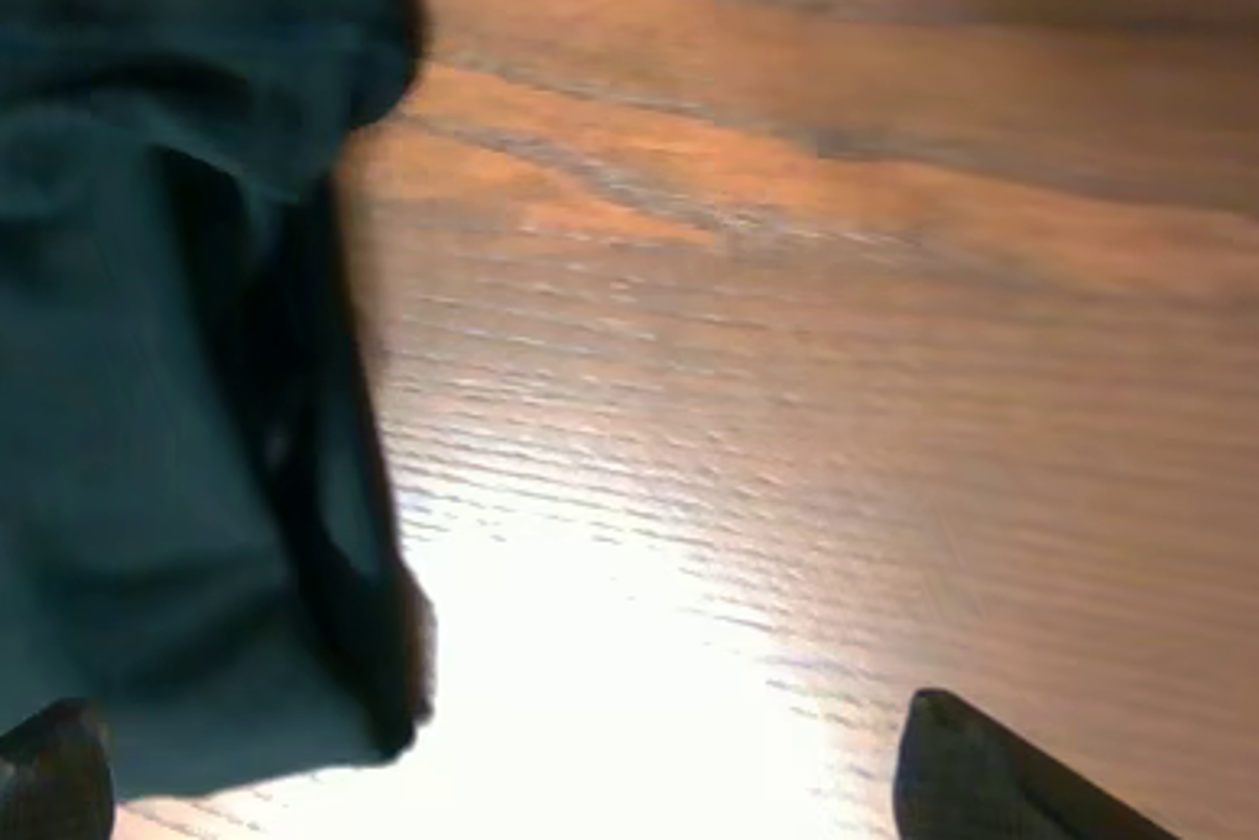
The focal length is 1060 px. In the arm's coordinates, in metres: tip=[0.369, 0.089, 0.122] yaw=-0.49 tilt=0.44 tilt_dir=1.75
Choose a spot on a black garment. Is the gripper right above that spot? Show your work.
Black garment: at (56, 30)
Where the gripper would land: (678, 508)
Gap right in the picture ~ -0.139 m
Gap up in the picture ~ 0.105 m
Picture right, in the arm's axes = (cos(yaw), sin(yaw)) = (cos(-0.49), sin(-0.49)) = (0.882, -0.471)
Picture up, in the arm's axes = (-sin(yaw), cos(yaw)) = (0.471, 0.882)
Move = gap right * picture right + gap up * picture up = -0.139 * (0.882, -0.471) + 0.105 * (0.471, 0.882) = (-0.073, 0.158) m
Target = tip + move = (0.369, 0.089) + (-0.073, 0.158) = (0.296, 0.247) m
Length of the move = sqrt((-0.073)**2 + 0.158**2) = 0.174 m
Lined up (within 0.02 m)? 0.174 >= 0.02, so no
